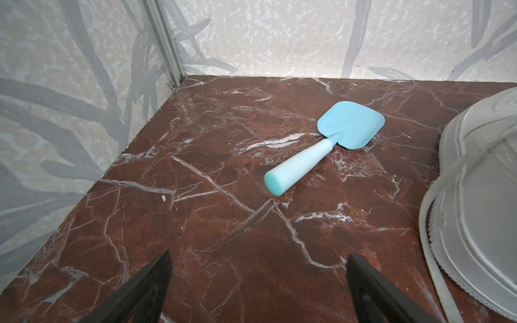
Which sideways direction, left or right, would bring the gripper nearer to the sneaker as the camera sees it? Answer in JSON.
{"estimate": "right"}

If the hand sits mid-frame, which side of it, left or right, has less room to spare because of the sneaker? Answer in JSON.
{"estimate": "right"}

